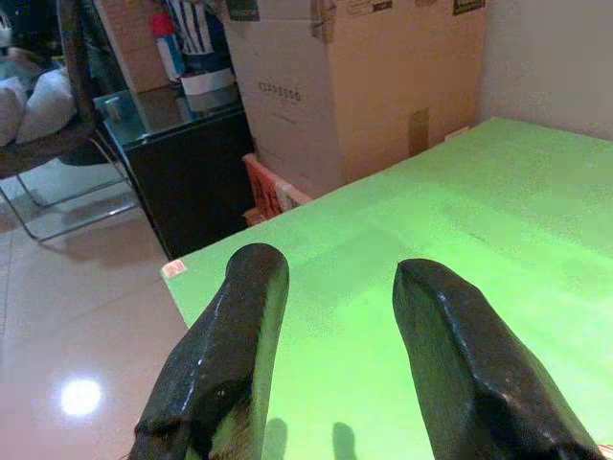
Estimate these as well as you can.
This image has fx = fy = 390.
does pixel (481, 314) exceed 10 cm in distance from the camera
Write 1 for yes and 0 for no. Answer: 0
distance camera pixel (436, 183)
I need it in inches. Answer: 21.4 in.
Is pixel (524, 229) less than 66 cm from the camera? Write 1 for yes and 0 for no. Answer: 1
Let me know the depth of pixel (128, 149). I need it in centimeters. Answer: 83.3 cm.
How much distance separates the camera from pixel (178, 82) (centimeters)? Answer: 113.1 cm.
